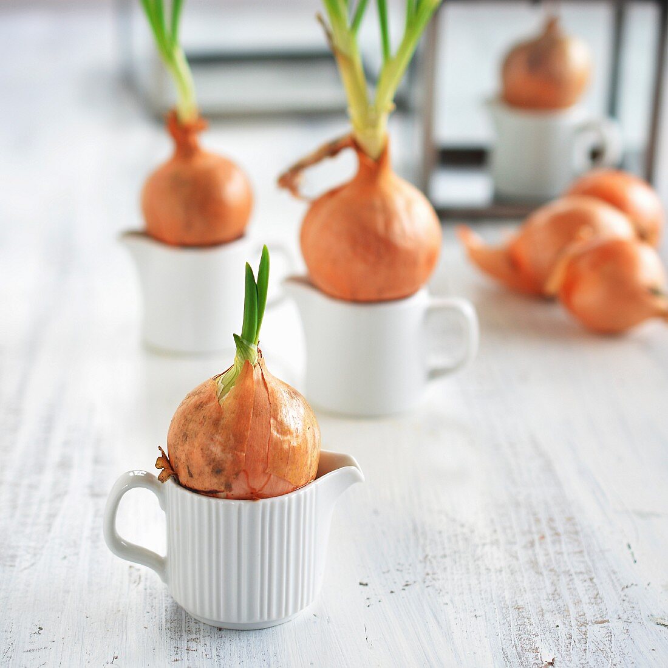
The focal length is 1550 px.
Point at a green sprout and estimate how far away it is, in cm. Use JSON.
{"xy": [248, 323], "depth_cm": 61.6}
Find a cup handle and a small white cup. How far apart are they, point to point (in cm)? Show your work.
Cup handle: pixel (110, 521), depth ≈ 64.2 cm
Small white cup: pixel (240, 546), depth ≈ 62.8 cm
Gap in the image plane ≈ 5.5 cm
Depth gap = 64.2 - 62.8 = 1.4 cm
Straight-line distance = √(gap in the image plane² + depth gap²) = √(5.5² + 1.4²) = 5.7 cm
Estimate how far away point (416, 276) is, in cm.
81.7
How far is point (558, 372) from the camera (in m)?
0.913
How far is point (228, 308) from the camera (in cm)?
90.1
